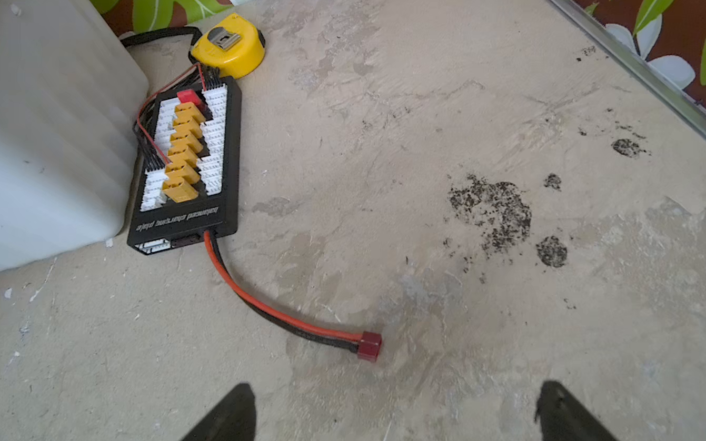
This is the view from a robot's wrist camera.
Q: How far back is the spot at column 244, row 176 relative to the spot at column 51, row 165, as seen by the camera?
A: 5.8 cm
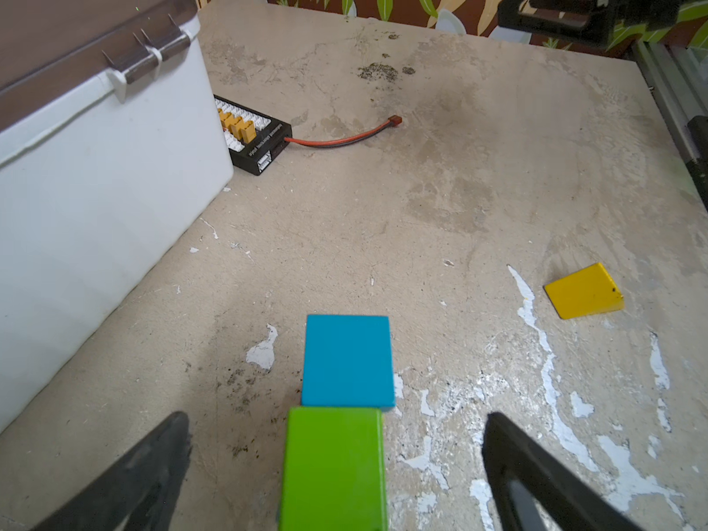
Q: How far back is the spot at column 436, row 342 relative to the spot at column 318, row 345, as seen by the camera?
A: 12.9 cm
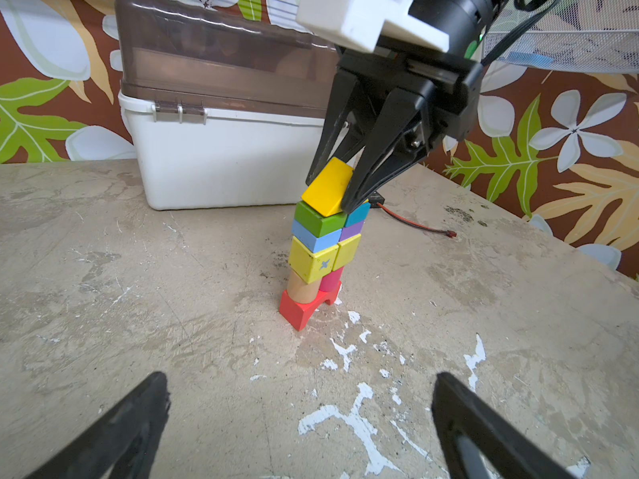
Q: How far back is the spot at column 593, row 263 relative to the spot at column 396, row 121, as seen by the camera?
A: 36.2 cm
